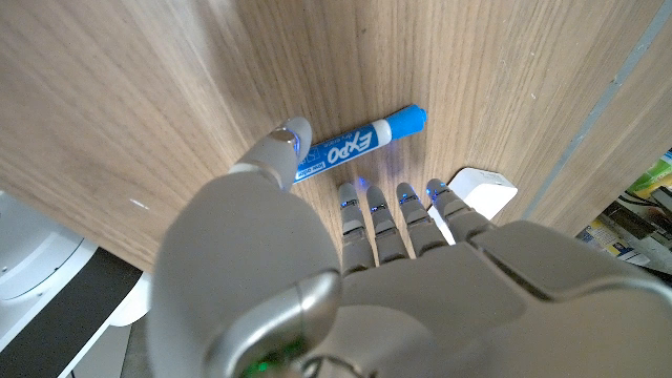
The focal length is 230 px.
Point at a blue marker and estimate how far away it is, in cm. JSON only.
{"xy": [357, 142], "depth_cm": 15.8}
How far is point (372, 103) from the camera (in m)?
0.158
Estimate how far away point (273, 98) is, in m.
0.136
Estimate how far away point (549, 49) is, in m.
0.175
